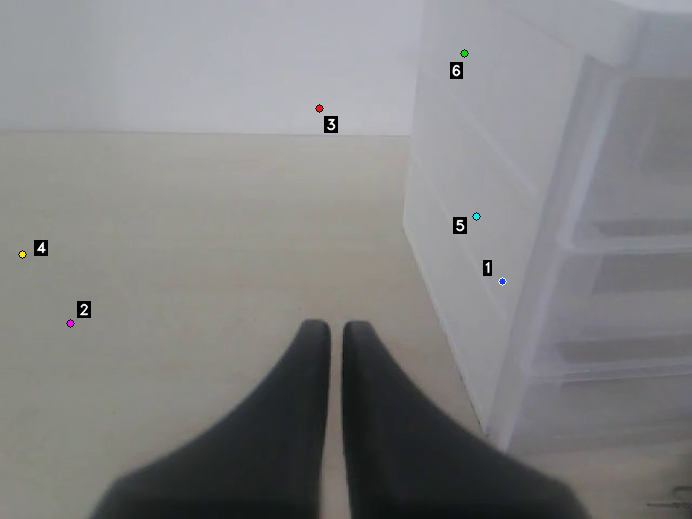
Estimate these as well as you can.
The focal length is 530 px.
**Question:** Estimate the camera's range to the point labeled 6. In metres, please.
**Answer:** 0.298 m

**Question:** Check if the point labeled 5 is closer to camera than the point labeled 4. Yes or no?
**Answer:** Yes

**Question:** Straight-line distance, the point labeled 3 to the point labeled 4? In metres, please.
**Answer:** 0.347 m

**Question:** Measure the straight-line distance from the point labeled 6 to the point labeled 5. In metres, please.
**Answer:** 0.091 m

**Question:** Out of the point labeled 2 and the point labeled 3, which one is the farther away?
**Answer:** The point labeled 3

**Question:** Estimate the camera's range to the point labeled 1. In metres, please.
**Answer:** 0.256 m

